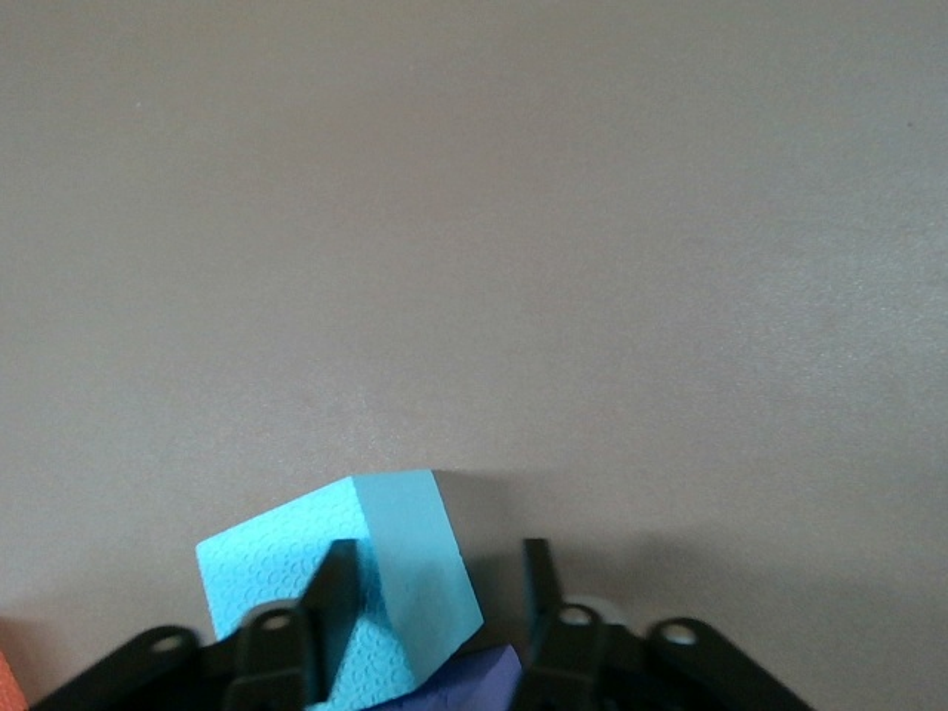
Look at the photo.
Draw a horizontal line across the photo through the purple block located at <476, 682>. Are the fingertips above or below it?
above

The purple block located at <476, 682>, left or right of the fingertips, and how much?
1.0 centimetres to the right

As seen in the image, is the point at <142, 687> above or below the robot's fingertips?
below

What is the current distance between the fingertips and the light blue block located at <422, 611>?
1.3 centimetres

